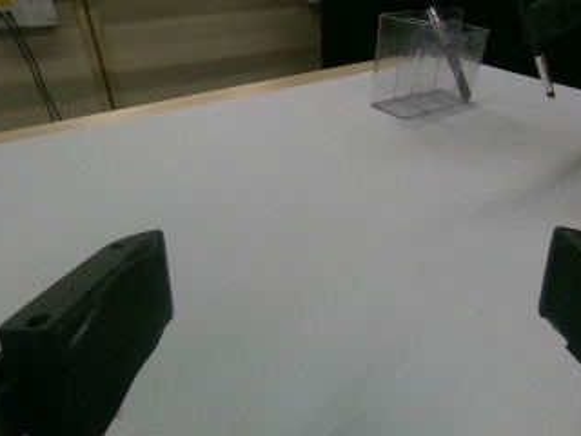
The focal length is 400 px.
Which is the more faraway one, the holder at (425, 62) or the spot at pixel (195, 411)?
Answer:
The holder at (425, 62), it's more distant.
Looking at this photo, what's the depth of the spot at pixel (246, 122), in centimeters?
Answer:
I'd say 42.1 cm.
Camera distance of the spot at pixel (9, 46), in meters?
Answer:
Approximately 1.190 m.
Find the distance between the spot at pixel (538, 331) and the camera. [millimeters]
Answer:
Somewhere near 203 mm.
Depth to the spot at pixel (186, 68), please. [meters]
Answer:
I'd say 1.557 m.
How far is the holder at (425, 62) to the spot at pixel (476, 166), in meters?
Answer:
It's about 0.133 m.
